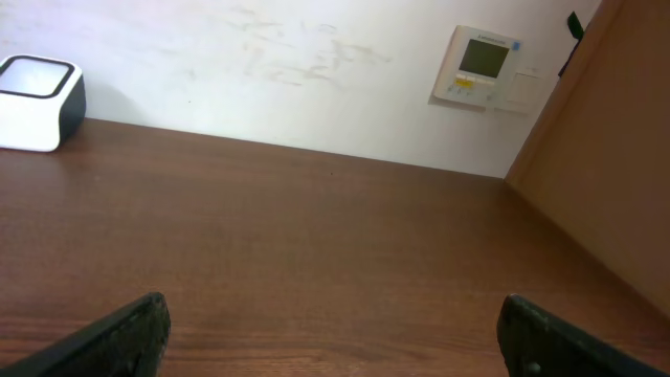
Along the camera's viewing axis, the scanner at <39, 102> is 41.3 centimeters out.
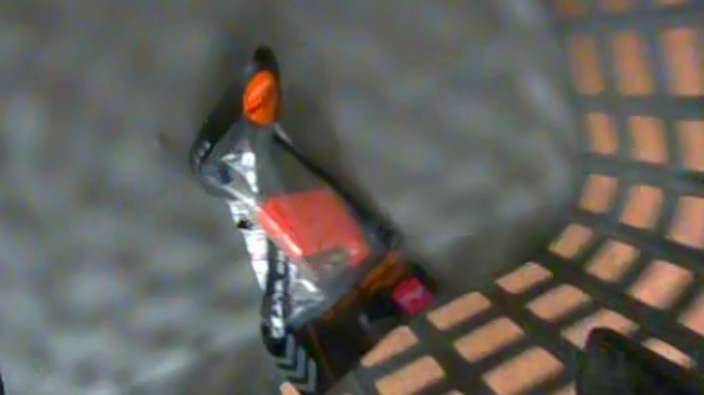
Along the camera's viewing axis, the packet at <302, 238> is 24.1 centimeters out.
